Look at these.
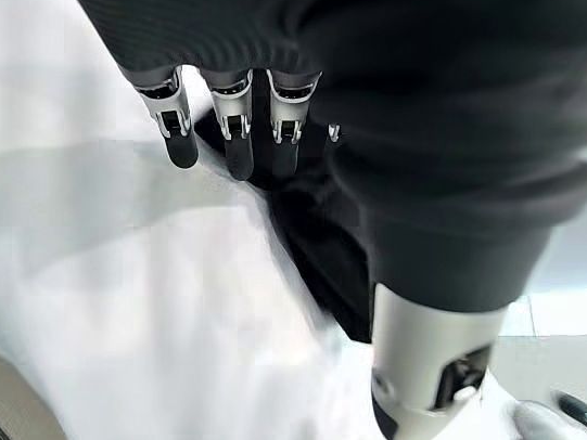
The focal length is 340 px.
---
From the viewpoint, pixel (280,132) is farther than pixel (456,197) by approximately 4.4 inches.
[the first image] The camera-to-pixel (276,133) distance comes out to 6.8 inches.
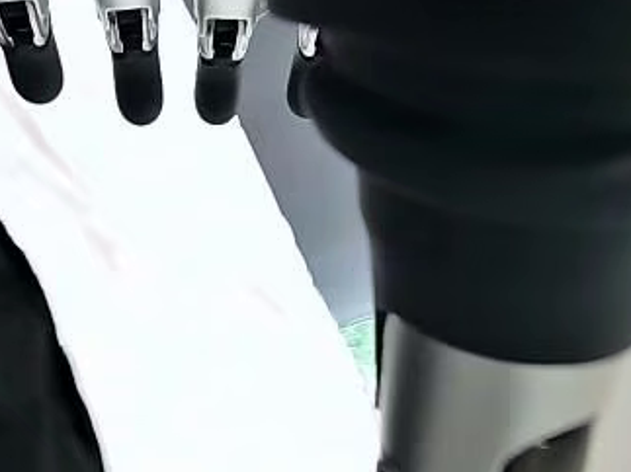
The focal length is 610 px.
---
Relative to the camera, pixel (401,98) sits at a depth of 2.5 inches.
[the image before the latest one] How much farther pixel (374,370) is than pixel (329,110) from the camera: 1.0 inches.
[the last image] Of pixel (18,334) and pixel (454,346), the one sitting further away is pixel (18,334).
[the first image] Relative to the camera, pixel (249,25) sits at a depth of 2.7 inches.
